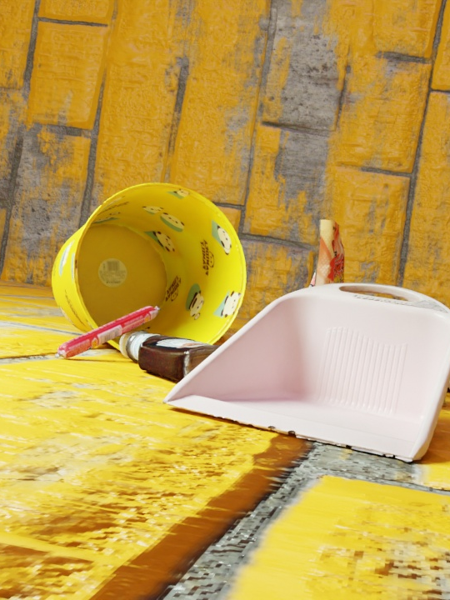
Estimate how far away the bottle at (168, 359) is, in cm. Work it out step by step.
Edges: (120, 338), (207, 357)
Real size ≈ 10.1 cm
Apparent size = sqrt((207 - 120)^2 + (357 - 338)^2) = 89 px
Focal length ≈ 760 px
Depth = focal length * real size / apparent size = 760 * 10.1 / 89 = 86.2 cm
